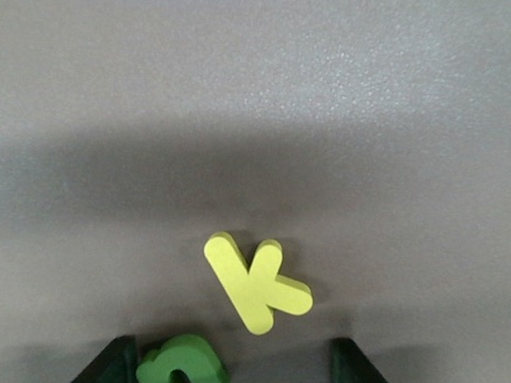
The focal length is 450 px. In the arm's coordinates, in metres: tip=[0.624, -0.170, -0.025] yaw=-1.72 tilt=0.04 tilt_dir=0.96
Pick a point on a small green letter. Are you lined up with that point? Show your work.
Small green letter: pixel (187, 354)
Going straight down, the gripper lands at: (235, 348)
Error right in the picture: about -0.013 m
Error up in the picture: about 0.011 m
Picture right, in the arm's axes = (cos(yaw), sin(yaw)) = (cos(-1.72), sin(-1.72)) = (-0.149, -0.989)
Picture up, in the arm's axes = (-sin(yaw), cos(yaw)) = (0.989, -0.149)
Move = error right * picture right + error up * picture up = -0.013 * (-0.149, -0.989) + 0.011 * (0.989, -0.149) = (0.013, 0.011) m
New position = tip + move = (0.624, -0.170) + (0.013, 0.011) = (0.637, -0.159) m
Length of the move = sqrt(0.013^2 + 0.011^2) = 0.017 m
Lined up (within 0.02 m)? 0.017 < 0.02, so yes
